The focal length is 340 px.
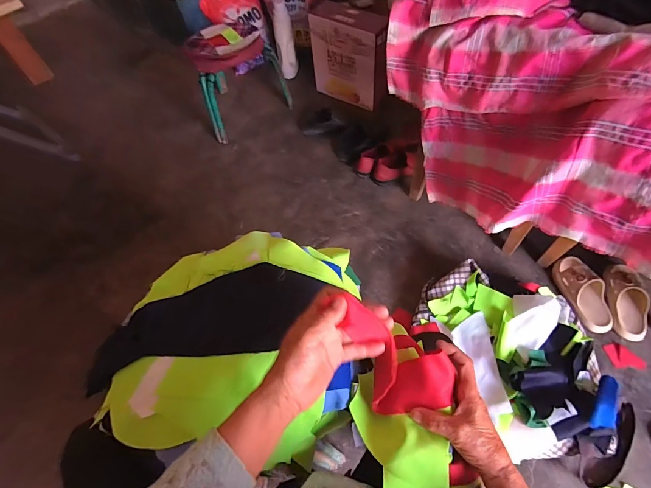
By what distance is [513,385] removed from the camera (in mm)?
737

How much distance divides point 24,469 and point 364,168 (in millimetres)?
1192

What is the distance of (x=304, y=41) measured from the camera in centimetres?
156.4

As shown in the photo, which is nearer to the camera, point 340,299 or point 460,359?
point 340,299

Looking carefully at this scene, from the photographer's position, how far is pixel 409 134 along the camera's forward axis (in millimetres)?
1470

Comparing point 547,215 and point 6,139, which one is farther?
point 6,139

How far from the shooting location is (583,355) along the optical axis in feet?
2.523

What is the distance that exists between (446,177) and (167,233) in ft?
3.010

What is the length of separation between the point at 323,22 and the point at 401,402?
1341 millimetres

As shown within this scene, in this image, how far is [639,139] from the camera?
1.739 ft

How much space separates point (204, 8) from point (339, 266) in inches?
55.29

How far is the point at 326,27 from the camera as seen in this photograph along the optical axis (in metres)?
1.286

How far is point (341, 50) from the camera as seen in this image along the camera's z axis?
4.266 feet

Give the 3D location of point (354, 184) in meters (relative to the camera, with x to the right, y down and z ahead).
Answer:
(0.103, -0.205, 1.192)

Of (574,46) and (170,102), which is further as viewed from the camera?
(170,102)

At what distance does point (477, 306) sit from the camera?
861 millimetres

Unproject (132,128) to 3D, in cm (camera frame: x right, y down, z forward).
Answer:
(-69.0, -41.5, 129.0)

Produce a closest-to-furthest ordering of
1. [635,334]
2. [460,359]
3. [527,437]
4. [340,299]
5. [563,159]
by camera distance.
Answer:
[340,299] → [460,359] → [563,159] → [527,437] → [635,334]

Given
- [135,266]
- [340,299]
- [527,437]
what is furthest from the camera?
[135,266]

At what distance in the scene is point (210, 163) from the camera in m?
1.283

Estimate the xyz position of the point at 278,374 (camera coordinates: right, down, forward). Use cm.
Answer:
(-4.2, 12.1, 31.7)

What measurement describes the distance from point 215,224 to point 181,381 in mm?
831

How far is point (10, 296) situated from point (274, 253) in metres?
1.077
